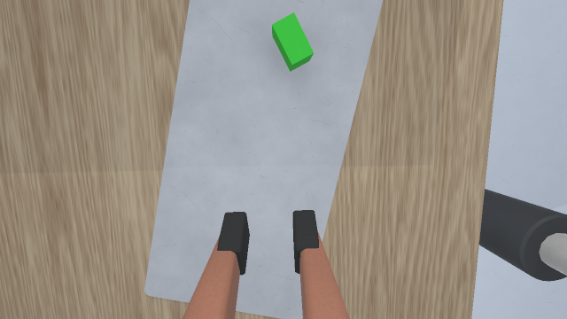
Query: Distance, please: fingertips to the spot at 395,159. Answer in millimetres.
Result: approximately 274 mm
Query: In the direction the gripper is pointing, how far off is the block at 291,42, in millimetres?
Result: approximately 223 mm
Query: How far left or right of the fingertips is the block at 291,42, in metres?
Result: right: 0.016 m
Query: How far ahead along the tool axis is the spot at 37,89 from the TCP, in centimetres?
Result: approximately 23.1 cm
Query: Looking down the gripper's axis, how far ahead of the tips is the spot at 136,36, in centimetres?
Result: approximately 26.0 cm
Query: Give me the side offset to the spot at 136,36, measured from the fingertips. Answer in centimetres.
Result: left: 15.8 cm
